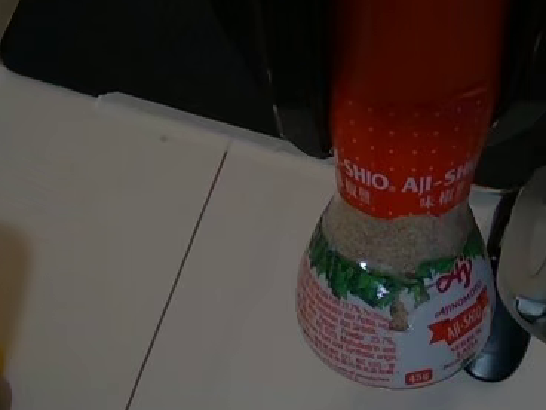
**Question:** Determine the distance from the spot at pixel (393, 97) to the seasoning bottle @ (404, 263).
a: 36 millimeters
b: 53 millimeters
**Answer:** a

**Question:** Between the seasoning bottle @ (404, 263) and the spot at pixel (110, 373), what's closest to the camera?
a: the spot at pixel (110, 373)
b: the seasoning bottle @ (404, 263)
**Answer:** b

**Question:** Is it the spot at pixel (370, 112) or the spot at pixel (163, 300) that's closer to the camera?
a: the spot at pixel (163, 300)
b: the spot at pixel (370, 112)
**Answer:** b

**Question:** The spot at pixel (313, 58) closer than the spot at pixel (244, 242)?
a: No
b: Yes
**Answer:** b

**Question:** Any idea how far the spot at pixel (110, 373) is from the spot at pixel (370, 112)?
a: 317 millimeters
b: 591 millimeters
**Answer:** b

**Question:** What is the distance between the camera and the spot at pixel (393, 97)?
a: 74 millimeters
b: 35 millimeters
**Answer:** a

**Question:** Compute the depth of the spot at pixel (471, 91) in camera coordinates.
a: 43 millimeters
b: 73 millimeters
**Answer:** b

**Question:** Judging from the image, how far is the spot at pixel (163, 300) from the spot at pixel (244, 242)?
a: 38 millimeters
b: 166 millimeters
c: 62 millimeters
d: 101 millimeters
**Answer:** d

